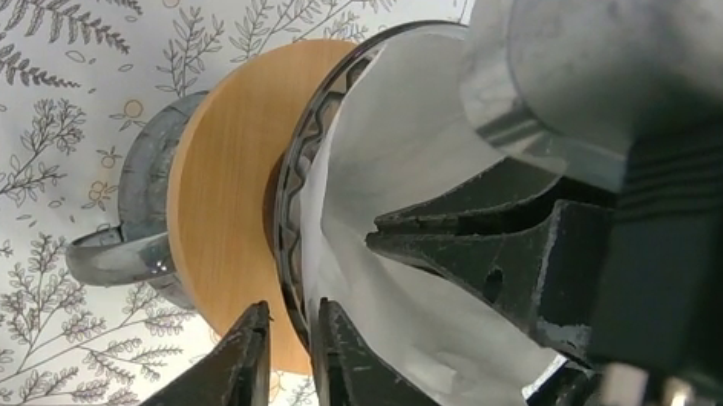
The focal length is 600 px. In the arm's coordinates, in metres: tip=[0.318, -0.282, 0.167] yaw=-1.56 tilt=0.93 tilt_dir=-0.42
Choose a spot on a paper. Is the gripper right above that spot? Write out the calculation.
Paper: pixel (400, 146)
Spot straight below the gripper: (291, 314)
Offset right in the image ≈ 0.052 m
Offset up in the image ≈ 0.045 m
Image right, in the arm's axes = (cos(yaw), sin(yaw)) = (cos(-1.56), sin(-1.56)) = (0.011, -1.000)
Image up, in the arm's axes = (-sin(yaw), cos(yaw)) = (1.000, 0.011)
Move = offset right × image right + offset up × image up = 0.052 × (0.011, -1.000) + 0.045 × (1.000, 0.011) = (0.046, -0.052) m
Goal = tip + move = (0.318, -0.282) + (0.046, -0.052) = (0.364, -0.334) m
Length of the move = √(0.046² + (-0.052)²) = 0.069 m
Lined up (within 0.02 m)? 0.069 ≥ 0.02, so no
